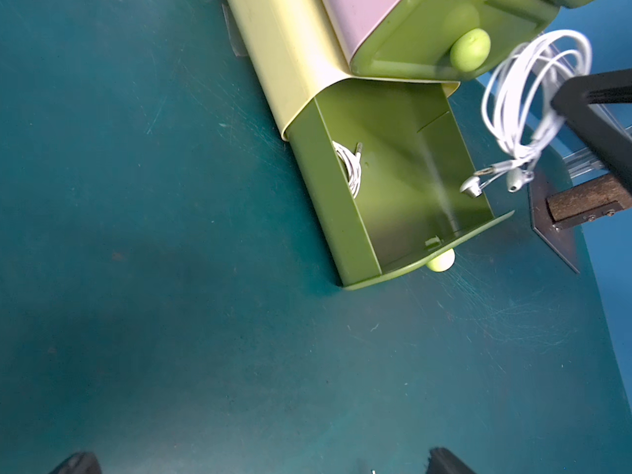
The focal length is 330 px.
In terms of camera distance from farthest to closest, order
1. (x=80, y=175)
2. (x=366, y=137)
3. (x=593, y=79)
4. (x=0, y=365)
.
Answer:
(x=366, y=137)
(x=593, y=79)
(x=80, y=175)
(x=0, y=365)

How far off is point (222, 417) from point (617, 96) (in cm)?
27.5

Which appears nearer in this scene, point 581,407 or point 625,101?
point 625,101

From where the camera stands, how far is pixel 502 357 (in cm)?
38.2

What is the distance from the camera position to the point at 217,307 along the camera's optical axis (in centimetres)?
19.6

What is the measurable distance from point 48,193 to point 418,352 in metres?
0.293

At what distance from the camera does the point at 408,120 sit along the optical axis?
37.8 cm

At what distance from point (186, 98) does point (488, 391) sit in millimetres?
369

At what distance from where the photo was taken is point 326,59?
0.221 m

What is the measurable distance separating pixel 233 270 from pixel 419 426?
19.4 centimetres

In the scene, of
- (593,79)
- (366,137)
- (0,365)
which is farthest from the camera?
(366,137)

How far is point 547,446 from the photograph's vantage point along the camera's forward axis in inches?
15.16

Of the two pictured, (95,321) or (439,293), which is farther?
(439,293)

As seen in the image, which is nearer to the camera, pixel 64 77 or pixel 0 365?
pixel 0 365

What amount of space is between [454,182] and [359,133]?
0.377 ft

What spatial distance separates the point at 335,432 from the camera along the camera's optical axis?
223 mm

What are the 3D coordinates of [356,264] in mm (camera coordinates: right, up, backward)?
(27, -19, -243)

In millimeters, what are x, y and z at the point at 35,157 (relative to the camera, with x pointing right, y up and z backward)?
(-149, 40, -157)

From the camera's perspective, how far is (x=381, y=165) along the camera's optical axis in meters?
0.339

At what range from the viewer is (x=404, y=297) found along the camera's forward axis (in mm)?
310

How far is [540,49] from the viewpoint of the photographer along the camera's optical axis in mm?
205

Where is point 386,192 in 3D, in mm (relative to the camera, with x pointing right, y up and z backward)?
(63, 38, -332)

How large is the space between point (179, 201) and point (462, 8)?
194 mm
